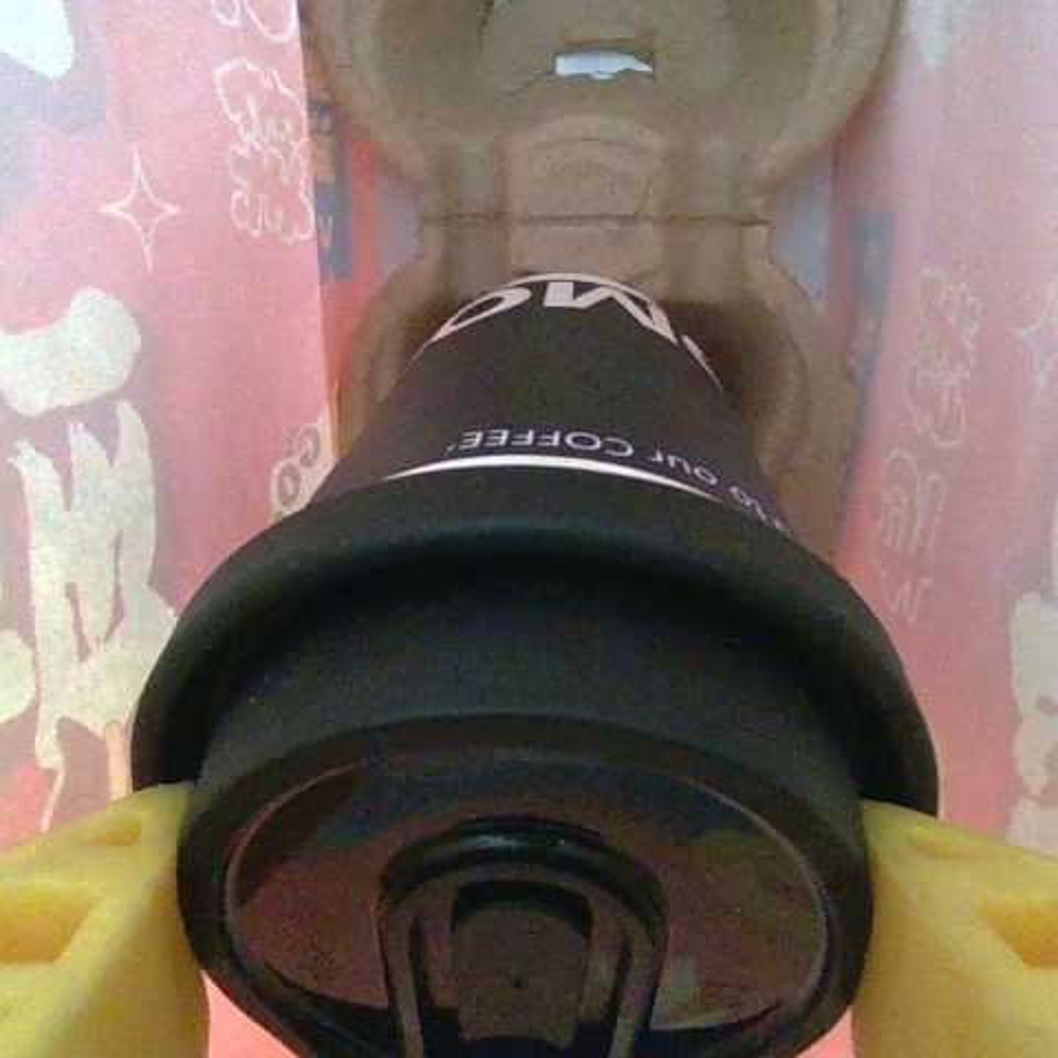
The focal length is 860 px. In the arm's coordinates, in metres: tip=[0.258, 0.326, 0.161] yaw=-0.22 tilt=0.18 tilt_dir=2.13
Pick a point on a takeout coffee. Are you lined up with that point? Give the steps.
Takeout coffee: at (552, 662)
Going straight down, the gripper lands at: (541, 845)
Gap right in the image ≈ 0.003 m
Gap up in the image ≈ 0.029 m
Image right, in the arm's axes = (cos(yaw), sin(yaw)) = (cos(-0.22), sin(-0.22)) = (0.976, -0.218)
Image up, in the arm's axes = (-sin(yaw), cos(yaw)) = (0.218, 0.976)
Move = gap right × image right + gap up × image up = 0.003 × (0.976, -0.218) + 0.029 × (0.218, 0.976) = (0.009, 0.028) m
Target = tip + move = (0.258, 0.326) + (0.009, 0.028) = (0.267, 0.354) m
Length of the move = √(0.009² + 0.028²) = 0.029 m
Lined up (within 0.02 m)? 0.029 ≥ 0.02, so no
